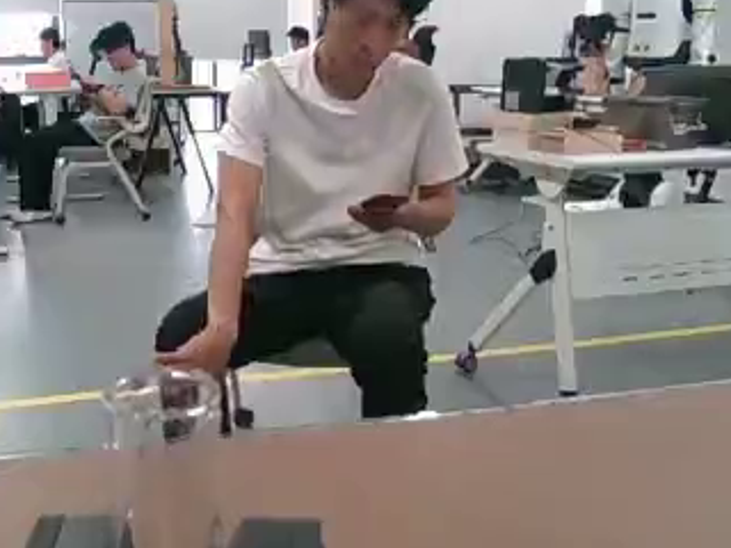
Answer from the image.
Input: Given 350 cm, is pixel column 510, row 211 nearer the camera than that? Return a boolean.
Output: False
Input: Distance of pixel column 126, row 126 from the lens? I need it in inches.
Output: 191 in
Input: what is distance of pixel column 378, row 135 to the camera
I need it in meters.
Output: 1.60 m
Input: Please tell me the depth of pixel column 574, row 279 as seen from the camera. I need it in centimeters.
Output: 267 cm
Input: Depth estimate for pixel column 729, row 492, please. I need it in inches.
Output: 24 in
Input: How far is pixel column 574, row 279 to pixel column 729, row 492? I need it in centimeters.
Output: 209 cm
